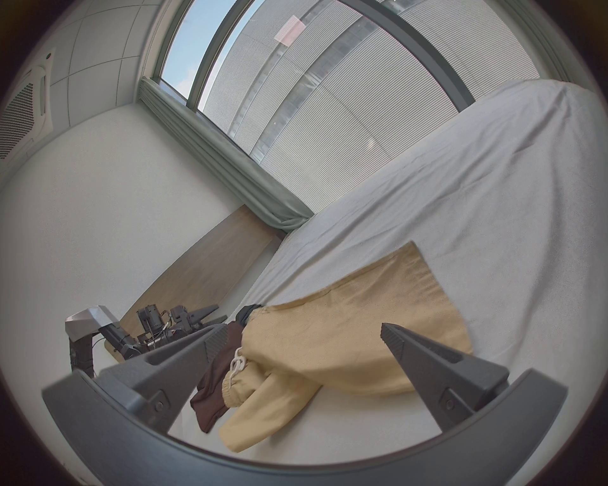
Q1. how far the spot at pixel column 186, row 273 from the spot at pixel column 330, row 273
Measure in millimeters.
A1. about 919 mm

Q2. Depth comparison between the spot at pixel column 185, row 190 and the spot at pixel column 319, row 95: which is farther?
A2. the spot at pixel column 185, row 190

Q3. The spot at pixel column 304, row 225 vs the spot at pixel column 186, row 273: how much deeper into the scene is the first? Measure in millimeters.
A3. about 382 mm

